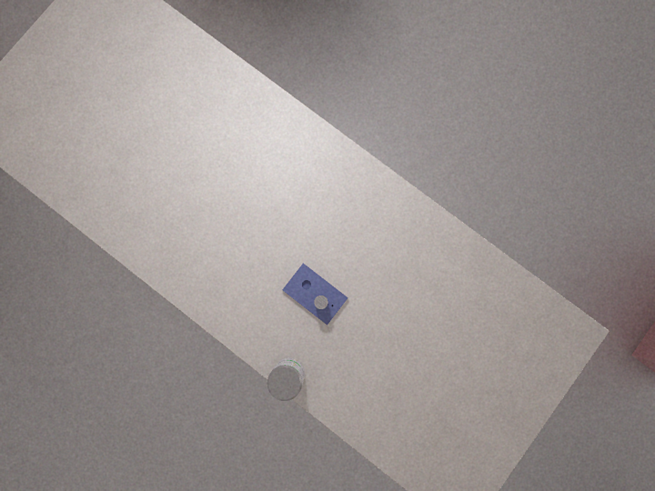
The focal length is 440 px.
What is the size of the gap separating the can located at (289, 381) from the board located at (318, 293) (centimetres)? 10.7
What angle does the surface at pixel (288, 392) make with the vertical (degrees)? 89
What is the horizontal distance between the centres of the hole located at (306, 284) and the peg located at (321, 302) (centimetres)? 5.3
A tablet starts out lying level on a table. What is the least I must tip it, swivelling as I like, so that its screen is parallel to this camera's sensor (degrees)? 6
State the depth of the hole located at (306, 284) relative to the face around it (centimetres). 0.9
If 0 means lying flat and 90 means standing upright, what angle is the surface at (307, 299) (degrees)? 0
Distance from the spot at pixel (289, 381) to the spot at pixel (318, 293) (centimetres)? 21.7
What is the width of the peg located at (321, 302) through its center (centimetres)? 3.1
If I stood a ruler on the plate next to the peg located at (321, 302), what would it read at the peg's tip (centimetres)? 4.0
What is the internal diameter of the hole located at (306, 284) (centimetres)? 2.2
